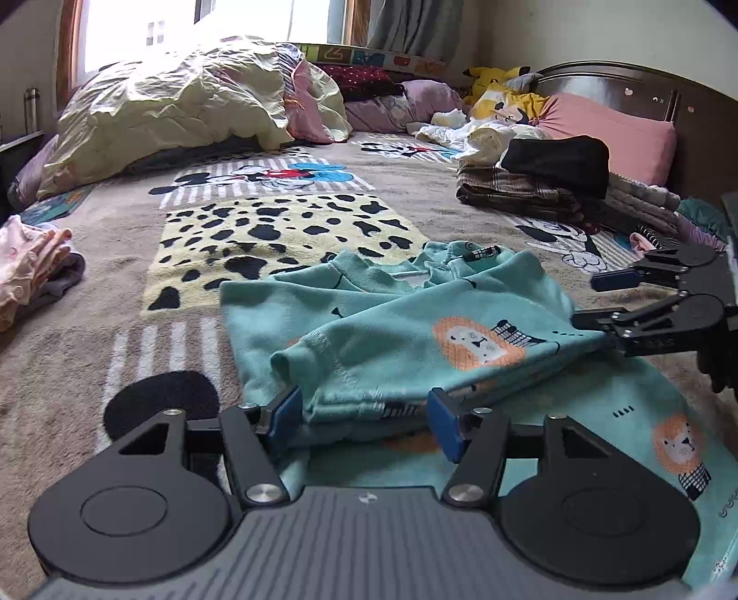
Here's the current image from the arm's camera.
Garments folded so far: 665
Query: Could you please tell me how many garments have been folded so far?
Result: 665 garments
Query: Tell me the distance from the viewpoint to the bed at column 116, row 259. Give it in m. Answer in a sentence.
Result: By my estimate, the bed at column 116, row 259 is 0.304 meters from the camera.
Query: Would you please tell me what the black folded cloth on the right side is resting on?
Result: It is resting on a brown plaid folded cloth.
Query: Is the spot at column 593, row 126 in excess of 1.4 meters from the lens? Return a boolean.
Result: False
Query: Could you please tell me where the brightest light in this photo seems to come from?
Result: The brightest light comes from the window at the back, on the upper left.
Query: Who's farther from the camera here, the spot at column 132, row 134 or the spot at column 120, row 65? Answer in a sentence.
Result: From the camera's viewpoint, the farther of the spot at column 132, row 134 and the spot at column 120, row 65 is the spot at column 120, row 65.
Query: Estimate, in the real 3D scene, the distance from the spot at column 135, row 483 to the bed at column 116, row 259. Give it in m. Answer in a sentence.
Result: The actual distance between the spot at column 135, row 483 and the bed at column 116, row 259 is close to 0.351 meters.
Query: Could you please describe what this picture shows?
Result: A robot's grippers are at a bed where a teal garment with lion faces lies partly folded, with other folded clothes, bedding and a pink pillow around it.
